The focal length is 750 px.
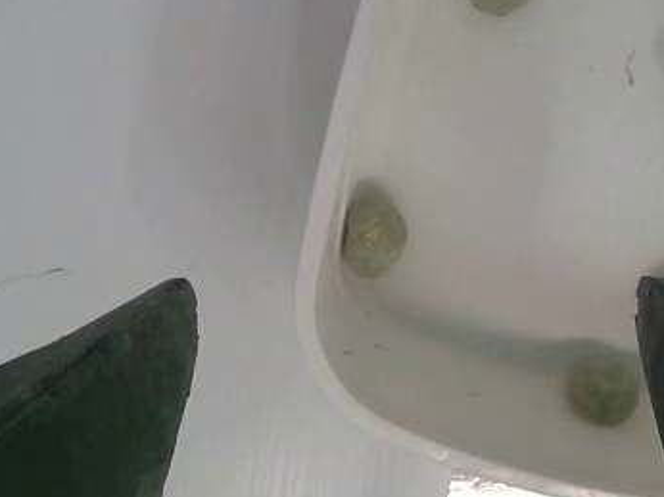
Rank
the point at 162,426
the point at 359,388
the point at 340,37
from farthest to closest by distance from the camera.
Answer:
1. the point at 340,37
2. the point at 359,388
3. the point at 162,426

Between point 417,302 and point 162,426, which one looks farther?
point 417,302

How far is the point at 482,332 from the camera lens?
36.9 centimetres

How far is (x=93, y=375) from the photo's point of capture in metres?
0.11

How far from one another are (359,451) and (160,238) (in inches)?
5.60

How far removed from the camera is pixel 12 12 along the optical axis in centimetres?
34.6

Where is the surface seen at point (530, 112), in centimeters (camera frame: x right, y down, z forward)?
(9.7, -6.6, 35.3)

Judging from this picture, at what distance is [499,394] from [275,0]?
0.704ft

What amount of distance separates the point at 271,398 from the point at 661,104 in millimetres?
241

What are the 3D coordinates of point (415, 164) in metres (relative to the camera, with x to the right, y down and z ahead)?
(0.040, -0.041, 0.356)

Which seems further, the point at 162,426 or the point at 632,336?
the point at 632,336

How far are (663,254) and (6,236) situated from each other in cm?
31.6

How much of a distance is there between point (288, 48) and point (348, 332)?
0.441 feet

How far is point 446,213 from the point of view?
0.36 metres

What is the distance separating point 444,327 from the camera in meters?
0.37

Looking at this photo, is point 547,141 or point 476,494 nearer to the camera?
point 547,141

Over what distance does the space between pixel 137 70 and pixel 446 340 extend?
19.3cm

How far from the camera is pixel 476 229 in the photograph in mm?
361

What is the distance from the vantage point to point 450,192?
0.36 meters

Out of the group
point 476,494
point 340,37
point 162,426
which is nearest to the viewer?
point 162,426

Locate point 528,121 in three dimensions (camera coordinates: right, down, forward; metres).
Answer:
(0.096, -0.062, 0.354)

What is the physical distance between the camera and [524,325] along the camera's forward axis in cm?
36.9

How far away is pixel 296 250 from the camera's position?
363 mm
